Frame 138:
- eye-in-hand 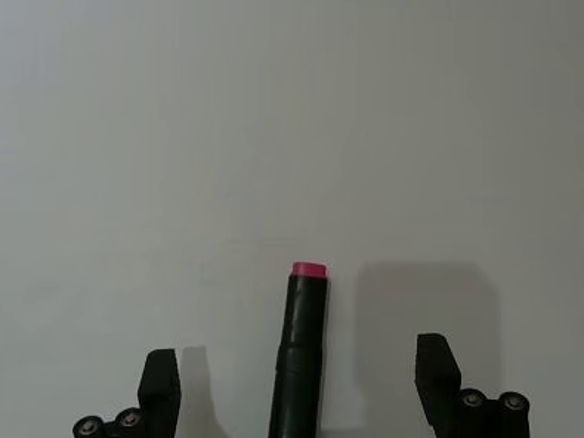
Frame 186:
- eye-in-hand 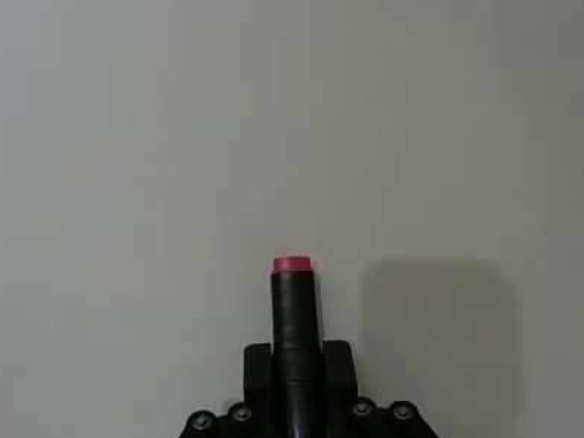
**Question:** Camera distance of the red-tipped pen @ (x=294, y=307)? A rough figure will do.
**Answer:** Around 16 centimeters.

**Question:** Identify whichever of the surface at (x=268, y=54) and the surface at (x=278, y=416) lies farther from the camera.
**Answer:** It's the surface at (x=268, y=54).

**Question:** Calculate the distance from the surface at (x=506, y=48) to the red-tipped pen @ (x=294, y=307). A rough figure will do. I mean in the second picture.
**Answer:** Estimated: 13 centimeters.

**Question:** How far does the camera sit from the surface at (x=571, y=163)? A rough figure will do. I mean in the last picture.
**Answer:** Its depth is about 21 centimeters.

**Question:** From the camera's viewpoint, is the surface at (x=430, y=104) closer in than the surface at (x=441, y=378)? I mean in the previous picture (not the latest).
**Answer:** No

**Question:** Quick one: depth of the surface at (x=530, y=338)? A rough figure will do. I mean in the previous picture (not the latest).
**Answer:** 23 centimeters.

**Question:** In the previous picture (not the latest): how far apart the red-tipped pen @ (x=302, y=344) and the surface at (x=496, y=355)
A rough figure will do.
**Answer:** Straight line: 8 centimeters.

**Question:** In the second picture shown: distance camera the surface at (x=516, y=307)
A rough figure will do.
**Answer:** It's 20 centimeters away.

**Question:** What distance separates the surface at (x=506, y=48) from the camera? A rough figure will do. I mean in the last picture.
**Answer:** About 22 centimeters from the camera.

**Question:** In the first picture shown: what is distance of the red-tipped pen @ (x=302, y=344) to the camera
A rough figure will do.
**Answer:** Approximately 20 centimeters.

